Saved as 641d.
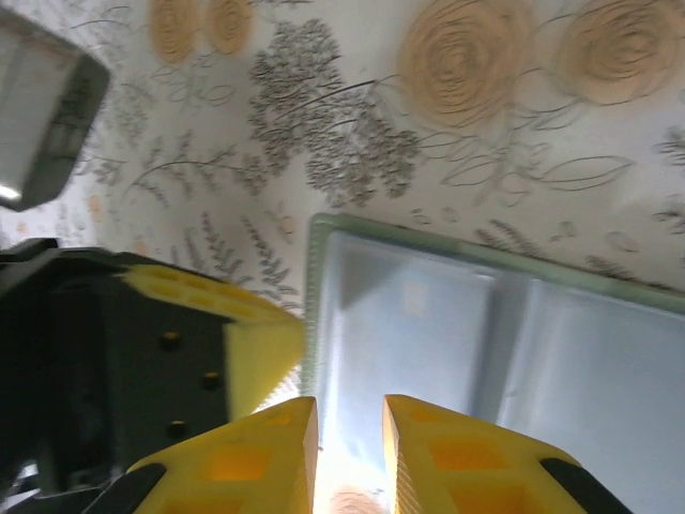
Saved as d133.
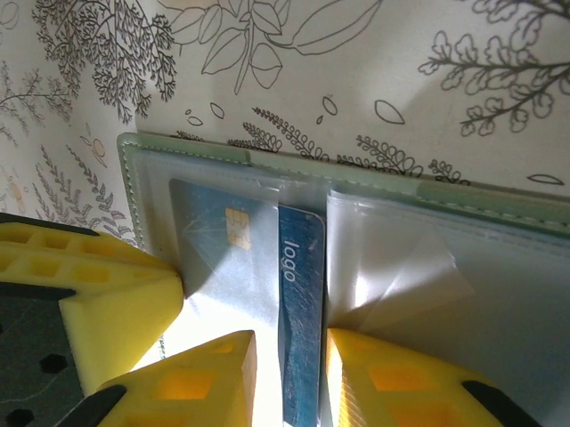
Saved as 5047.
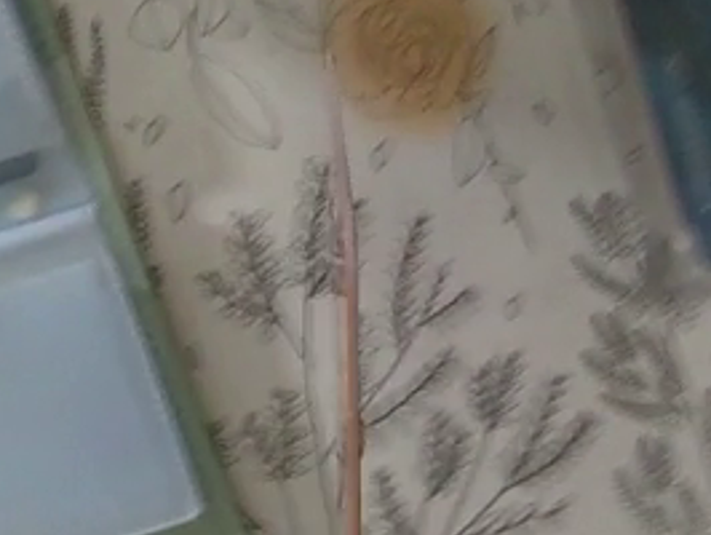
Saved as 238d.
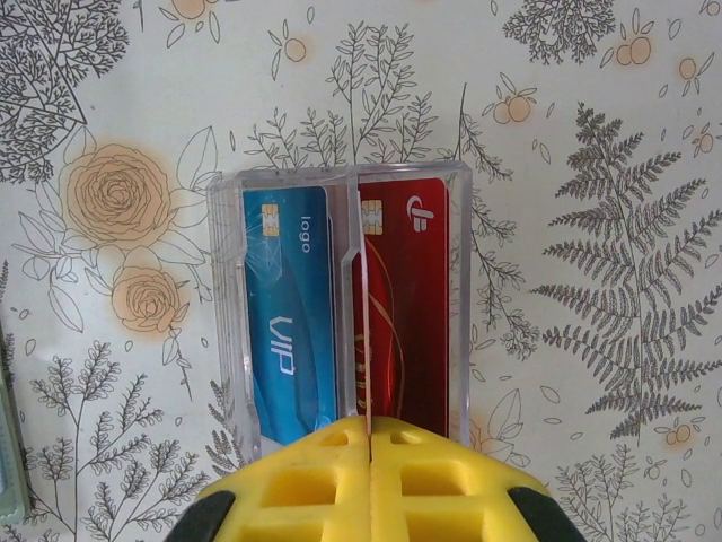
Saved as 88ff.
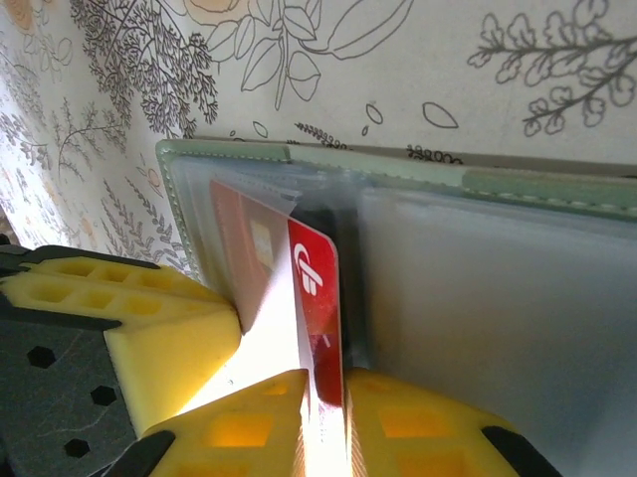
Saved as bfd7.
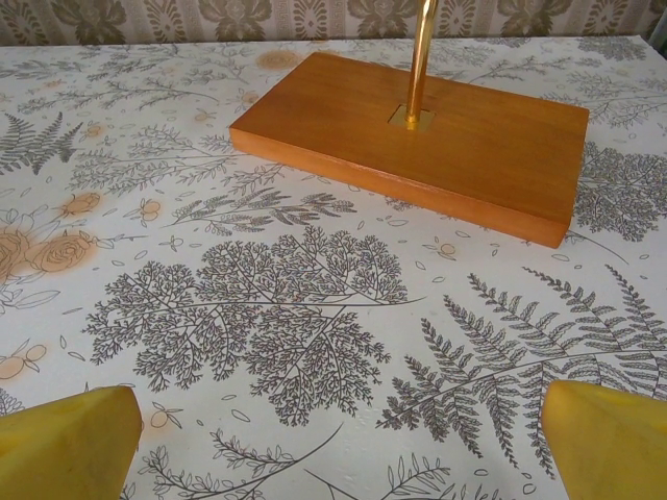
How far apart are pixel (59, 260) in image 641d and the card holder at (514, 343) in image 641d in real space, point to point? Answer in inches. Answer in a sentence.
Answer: That's roughly 5.6 inches.
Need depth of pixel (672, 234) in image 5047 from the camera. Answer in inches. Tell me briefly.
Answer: Looks like 7.5 inches.
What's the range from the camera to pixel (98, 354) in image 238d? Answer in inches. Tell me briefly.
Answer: Close to 6.9 inches.
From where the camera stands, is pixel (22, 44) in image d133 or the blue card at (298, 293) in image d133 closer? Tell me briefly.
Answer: Closer: the blue card at (298, 293) in image d133
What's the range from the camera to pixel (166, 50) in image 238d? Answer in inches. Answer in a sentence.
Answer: Pixel (166, 50) in image 238d sits about 6.4 inches away.
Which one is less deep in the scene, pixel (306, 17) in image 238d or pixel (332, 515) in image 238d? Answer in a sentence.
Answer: Pixel (332, 515) in image 238d is nearer the lens.
